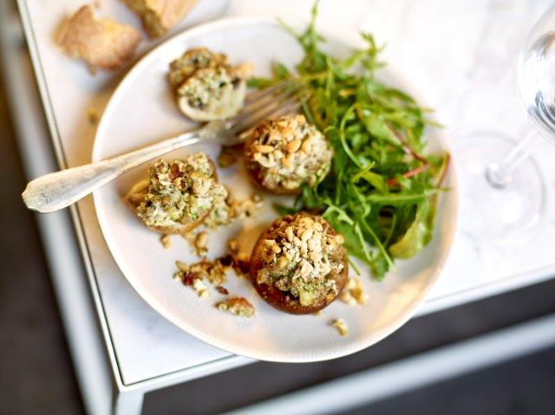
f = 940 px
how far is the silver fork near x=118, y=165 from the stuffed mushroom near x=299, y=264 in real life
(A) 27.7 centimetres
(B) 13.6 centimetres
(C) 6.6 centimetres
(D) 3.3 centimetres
(B) 13.6 centimetres
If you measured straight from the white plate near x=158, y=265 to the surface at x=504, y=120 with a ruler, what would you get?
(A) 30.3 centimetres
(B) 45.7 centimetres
(A) 30.3 centimetres
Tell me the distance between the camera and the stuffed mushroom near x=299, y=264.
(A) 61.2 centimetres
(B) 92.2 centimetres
(A) 61.2 centimetres
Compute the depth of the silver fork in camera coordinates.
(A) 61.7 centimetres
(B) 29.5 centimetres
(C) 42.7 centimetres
(A) 61.7 centimetres
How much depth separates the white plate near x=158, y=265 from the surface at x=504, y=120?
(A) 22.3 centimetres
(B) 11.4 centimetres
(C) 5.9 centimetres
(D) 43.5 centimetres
(B) 11.4 centimetres
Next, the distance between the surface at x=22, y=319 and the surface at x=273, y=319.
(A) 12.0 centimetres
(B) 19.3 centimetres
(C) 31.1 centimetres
(C) 31.1 centimetres
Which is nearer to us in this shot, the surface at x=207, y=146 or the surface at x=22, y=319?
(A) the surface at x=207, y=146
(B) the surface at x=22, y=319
(A) the surface at x=207, y=146
